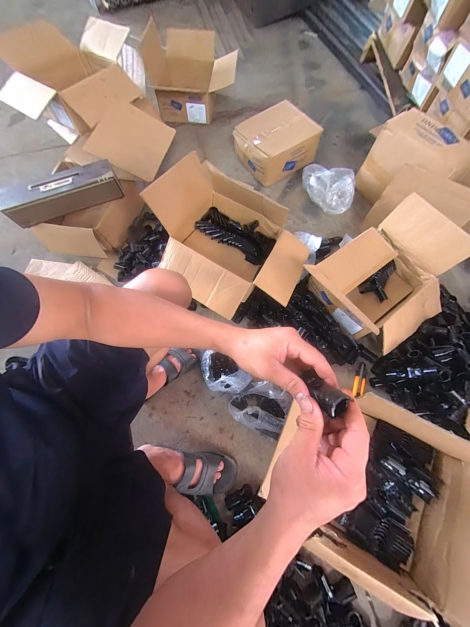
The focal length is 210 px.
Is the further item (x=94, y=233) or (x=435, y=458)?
(x=94, y=233)

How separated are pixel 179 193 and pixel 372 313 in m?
0.793

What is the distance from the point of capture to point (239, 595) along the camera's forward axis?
0.199 metres

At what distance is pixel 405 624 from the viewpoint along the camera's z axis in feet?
1.724

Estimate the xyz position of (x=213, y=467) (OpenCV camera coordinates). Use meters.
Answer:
(-0.061, 0.448, 0.612)

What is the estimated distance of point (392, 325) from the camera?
0.659 meters

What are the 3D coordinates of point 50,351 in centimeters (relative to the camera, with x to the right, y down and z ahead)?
(-34.9, 7.1, 39.8)

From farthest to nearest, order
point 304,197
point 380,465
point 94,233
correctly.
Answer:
1. point 304,197
2. point 94,233
3. point 380,465

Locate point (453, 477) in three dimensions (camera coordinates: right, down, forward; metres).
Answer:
(0.542, 0.406, 0.522)

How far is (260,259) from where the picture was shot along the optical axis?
2.590ft

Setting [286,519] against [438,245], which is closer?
[286,519]

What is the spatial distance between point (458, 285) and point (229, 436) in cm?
107.8

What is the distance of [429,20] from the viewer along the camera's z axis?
3.153 ft

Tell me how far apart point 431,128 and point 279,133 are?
596 millimetres

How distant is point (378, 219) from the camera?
2.987 feet

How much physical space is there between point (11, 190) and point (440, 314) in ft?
5.562

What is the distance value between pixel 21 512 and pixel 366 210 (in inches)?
51.45

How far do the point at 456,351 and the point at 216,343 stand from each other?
0.788 meters

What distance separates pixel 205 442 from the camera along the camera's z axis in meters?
0.671

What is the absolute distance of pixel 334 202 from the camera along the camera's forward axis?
3.031 ft

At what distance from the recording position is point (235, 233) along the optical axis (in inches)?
31.70

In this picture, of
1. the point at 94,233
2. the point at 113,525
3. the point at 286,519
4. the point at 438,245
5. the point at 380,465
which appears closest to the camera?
the point at 286,519
